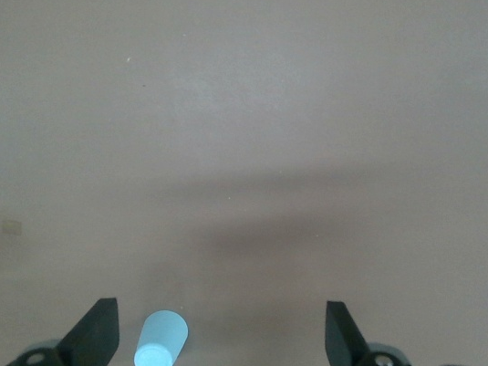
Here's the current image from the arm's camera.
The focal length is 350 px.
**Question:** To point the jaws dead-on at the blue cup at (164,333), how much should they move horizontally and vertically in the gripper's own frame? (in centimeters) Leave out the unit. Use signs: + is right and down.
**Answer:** (-11.3, 21.5)

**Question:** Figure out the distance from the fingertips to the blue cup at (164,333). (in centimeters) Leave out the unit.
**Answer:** 42.3

